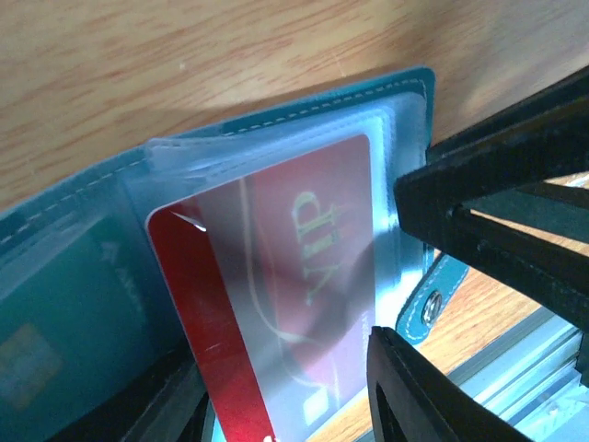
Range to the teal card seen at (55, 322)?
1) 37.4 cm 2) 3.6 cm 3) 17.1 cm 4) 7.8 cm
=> 4
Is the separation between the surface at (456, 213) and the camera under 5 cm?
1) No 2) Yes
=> 1
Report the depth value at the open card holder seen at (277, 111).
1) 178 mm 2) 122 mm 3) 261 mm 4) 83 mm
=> 4
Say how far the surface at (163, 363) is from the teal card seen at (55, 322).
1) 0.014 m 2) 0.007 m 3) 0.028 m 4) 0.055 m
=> 3
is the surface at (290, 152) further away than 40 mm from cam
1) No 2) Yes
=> 2
